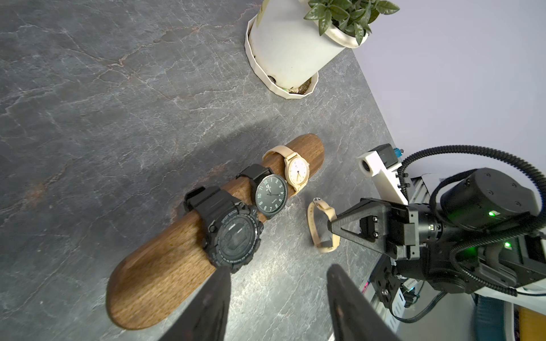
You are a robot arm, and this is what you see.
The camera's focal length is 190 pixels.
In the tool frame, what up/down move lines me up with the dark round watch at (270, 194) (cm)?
2cm down

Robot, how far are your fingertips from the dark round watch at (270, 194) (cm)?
10cm

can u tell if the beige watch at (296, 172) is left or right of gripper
right

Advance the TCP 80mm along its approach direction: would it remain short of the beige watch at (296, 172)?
yes

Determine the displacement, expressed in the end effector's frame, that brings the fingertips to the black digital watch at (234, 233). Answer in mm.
34mm to the left; 29mm down; 56mm forward

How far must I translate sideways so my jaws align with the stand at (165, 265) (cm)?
8cm to the left

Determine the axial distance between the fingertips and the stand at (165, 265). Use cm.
3cm

